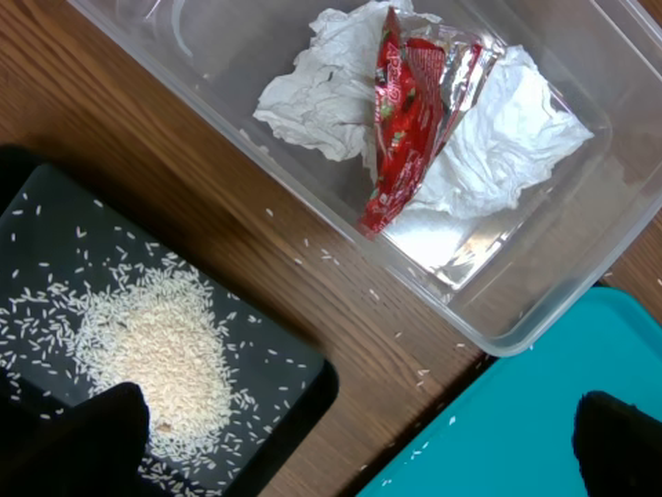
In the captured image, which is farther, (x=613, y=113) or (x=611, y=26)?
(x=613, y=113)

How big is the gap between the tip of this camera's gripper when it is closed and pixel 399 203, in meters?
0.193

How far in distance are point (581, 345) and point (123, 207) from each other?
0.368m

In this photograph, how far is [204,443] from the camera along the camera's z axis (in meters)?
0.354

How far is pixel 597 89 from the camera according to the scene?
0.295 m

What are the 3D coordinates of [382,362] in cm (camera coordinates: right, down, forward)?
(4.1, 8.9, 35.1)

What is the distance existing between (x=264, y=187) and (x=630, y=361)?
32.8 cm

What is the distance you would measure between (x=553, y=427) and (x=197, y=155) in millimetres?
356

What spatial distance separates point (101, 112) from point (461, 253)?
275 millimetres

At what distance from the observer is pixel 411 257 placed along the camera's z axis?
1.100 feet

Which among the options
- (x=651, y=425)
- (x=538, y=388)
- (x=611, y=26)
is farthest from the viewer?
(x=538, y=388)

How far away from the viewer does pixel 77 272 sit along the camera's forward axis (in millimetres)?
331

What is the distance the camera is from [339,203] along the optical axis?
32.5 cm

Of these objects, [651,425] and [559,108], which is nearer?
[651,425]

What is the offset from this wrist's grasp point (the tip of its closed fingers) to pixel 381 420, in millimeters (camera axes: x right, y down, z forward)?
(35, 104, 263)

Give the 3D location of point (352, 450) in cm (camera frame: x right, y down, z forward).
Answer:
(1.8, 16.4, 36.2)

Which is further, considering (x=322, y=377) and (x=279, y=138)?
(x=322, y=377)

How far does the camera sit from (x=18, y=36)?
31.1 cm

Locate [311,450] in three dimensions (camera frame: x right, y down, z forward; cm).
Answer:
(-1.6, 16.2, 36.1)

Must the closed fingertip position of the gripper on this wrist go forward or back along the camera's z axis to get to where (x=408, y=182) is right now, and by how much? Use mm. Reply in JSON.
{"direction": "forward", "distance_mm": 175}

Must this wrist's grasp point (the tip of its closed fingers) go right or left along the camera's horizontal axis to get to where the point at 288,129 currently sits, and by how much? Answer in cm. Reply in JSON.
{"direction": "left", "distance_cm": 3.4}

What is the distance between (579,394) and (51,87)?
460 mm

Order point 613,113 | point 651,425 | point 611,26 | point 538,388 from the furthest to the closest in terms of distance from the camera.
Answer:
point 538,388
point 613,113
point 611,26
point 651,425

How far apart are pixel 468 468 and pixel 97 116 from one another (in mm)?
391

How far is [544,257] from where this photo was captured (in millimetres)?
342

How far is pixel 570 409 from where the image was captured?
359 mm

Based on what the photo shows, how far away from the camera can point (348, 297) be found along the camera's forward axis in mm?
342
